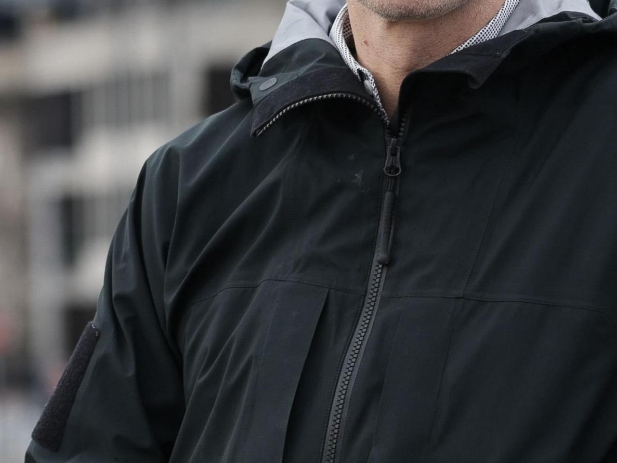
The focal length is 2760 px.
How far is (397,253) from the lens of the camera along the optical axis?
280 cm

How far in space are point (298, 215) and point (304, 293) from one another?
4.1 inches

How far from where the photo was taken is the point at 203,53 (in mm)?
77561

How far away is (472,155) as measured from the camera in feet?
9.24

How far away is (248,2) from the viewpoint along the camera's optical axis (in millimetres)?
79755

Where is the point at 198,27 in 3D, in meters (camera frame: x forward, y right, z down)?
(77.79, -3.11, -5.76)

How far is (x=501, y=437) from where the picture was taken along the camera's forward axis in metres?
2.67

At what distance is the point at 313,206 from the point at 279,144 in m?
0.13

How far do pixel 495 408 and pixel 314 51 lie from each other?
49 cm

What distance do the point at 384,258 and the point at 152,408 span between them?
1.36 feet

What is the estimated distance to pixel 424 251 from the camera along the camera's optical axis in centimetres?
278

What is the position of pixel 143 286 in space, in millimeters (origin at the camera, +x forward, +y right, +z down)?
(3103, -185, 62)

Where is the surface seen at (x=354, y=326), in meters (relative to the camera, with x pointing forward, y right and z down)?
(2.80, 0.05, 0.10)

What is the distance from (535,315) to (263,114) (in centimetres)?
44

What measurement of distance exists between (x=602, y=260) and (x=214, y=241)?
497 mm

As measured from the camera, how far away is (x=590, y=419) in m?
2.67

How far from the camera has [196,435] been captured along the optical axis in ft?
9.76

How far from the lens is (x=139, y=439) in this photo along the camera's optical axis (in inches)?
121
